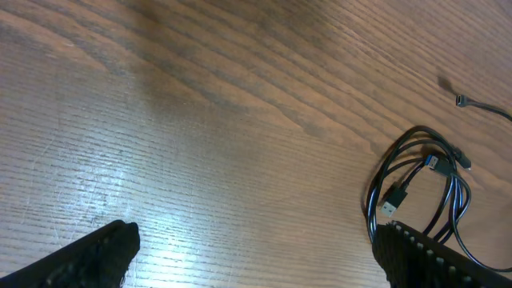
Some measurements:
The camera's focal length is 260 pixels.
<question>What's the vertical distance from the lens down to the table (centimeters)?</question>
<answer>20.7 cm.</answer>
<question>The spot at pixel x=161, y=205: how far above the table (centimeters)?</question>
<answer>0.0 cm.</answer>
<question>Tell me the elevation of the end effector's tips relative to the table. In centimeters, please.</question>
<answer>12.7 cm.</answer>
